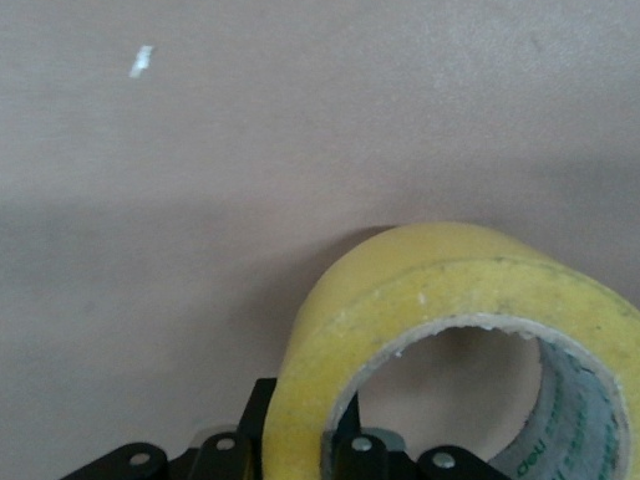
Pixel (582, 16) — depth?

About 17.0 centimetres

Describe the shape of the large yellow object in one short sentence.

It is a thick ring with a round hole through the middle.

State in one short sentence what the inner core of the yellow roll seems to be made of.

It seems to be made of cardboard with printing on it.

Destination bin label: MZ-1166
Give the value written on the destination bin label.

MZ-1166

Checking: how far is pixel (233, 282) from my camera right now?

About 17.9 centimetres

Distance of the tape at (481, 352) from the lens?

About 18.8 centimetres

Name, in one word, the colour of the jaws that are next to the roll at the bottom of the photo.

Black

